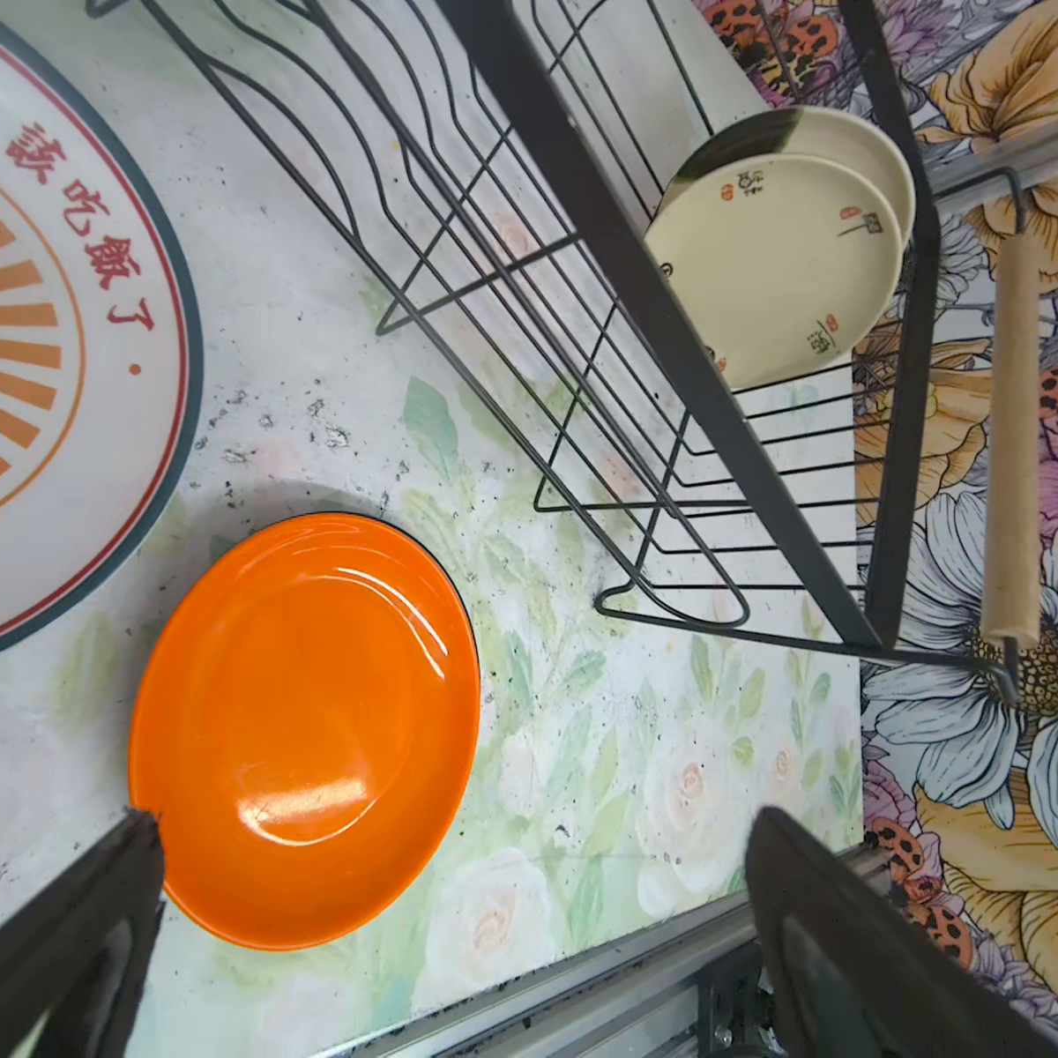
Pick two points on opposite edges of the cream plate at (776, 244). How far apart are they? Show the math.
Physical size ≈ 14.0 cm
Edges: (732, 164), (842, 353)
Size in pixels = √((842 - 732)² + (353 - 164)²) = 219 px
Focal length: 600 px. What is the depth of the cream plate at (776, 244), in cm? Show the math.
Distance = focal length × physical size / size in pixels = 600 × 14.0 / 219 = 38.4 cm
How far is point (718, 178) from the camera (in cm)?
34.8
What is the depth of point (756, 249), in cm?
37.4
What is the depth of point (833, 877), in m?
0.08
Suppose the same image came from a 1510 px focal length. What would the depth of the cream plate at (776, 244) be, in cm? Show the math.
Distance = focal length × physical size / size in pixels = 1510 × 14.0 / 219 = 96.5 cm
